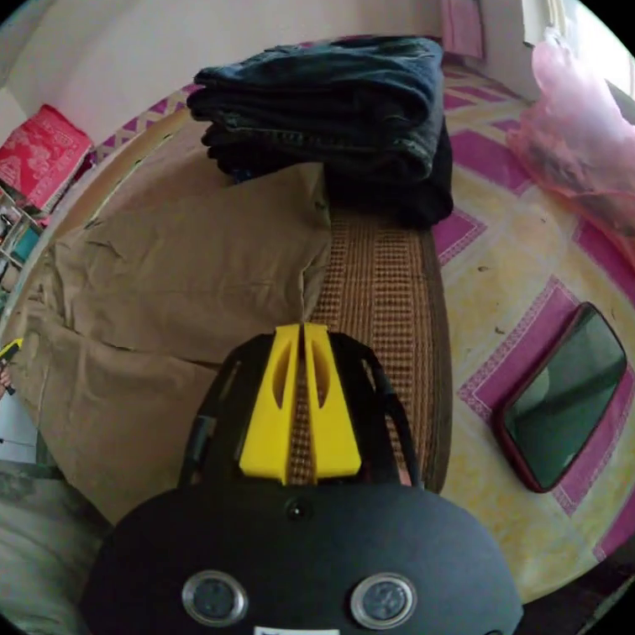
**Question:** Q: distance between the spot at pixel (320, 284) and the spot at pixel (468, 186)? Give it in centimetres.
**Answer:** 32.3

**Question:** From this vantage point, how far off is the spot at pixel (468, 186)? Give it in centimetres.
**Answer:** 33.0

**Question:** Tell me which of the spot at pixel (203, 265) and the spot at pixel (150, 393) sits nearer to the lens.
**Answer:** spot at pixel (150, 393)

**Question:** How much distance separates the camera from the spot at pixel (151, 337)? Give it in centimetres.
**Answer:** 30.1

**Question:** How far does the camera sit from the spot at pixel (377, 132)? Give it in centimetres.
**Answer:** 22.9

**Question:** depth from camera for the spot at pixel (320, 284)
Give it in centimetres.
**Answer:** 28.4

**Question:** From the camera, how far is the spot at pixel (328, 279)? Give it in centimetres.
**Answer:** 29.1

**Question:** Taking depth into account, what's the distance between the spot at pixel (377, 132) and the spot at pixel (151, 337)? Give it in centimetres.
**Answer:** 41.0

